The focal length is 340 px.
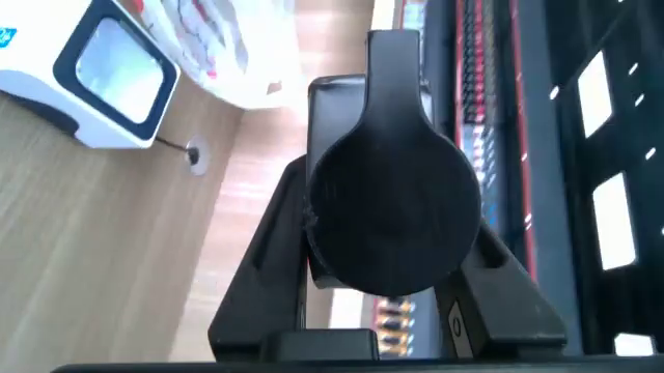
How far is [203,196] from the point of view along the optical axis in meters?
0.51

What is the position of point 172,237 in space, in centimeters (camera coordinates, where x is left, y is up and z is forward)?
(21.2, -7.2, 44.9)

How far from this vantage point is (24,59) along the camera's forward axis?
0.22 metres

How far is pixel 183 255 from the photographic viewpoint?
476 mm

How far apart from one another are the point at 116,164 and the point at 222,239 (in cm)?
20.9

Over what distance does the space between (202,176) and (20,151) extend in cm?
25.1

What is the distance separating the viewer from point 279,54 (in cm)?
51.1

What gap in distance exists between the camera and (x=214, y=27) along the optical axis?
1.574 feet

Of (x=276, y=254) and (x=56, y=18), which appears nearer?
(x=276, y=254)

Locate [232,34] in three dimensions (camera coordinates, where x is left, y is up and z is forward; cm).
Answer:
(15.1, 23.0, 51.7)

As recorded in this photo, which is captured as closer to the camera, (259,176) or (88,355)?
(88,355)

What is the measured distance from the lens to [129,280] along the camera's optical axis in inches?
14.95

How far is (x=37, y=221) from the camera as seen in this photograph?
0.907ft

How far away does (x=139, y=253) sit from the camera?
39.2cm

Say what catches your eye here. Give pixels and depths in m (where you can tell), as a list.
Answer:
- box (336, 108)
- scanner (114, 78): 0.266 m

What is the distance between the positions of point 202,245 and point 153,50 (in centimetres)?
30.8

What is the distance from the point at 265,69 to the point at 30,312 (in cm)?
39.7
